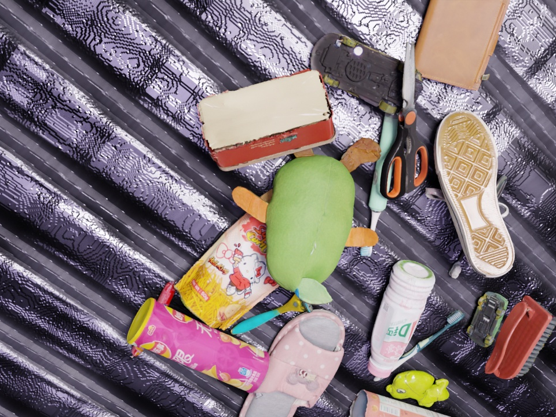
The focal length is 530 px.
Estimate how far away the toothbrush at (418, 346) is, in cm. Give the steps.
Edges: (378, 381), (462, 311)
Actual size parallel to the image plane ≈ 18.4 cm
Size in the image = √((462 − 378)² + (381 − 311)²) = 109 px
Depth = focal length × actual size ÷ size in the image = 530 × 18.4 ÷ 109 = 89.5 cm
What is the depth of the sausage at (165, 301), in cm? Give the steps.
Edges: (173, 281), (131, 355)
Actual size parallel to the image plane ≈ 13.3 cm
Size in the image = √((173 − 131)² + (355 − 281)²) = 85 px
Depth = focal length × actual size ÷ size in the image = 530 × 13.3 ÷ 85 = 82.9 cm
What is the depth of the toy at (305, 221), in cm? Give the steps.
Edges: (309, 155), (309, 304)
Actual size parallel to the image plane ≈ 20.9 cm
Size in the image = 304 − 155 = 149 px
Depth = focal length × actual size ÷ size in the image = 530 × 20.9 ÷ 149 = 74.3 cm
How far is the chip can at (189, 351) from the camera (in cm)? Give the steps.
Edges: (134, 316), (264, 378)
Actual size parallel to the image plane ≈ 22.0 cm
Size in the image = √((264 − 134)² + (378 − 316)²) = 144 px
Depth = focal length × actual size ÷ size in the image = 530 × 22.0 ÷ 144 = 81.0 cm
